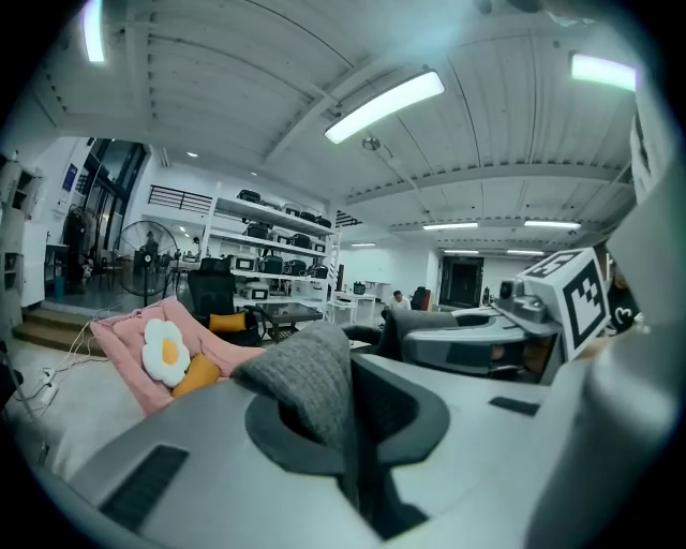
Depth comparison of pixel 364,166 and pixel 220,209: the farther is pixel 364,166.
Looking at pixel 208,192 and pixel 258,159, what sits nearer the lens is pixel 258,159.
From the camera's viewpoint, the farther of pixel 404,262 and pixel 227,235 is pixel 404,262.
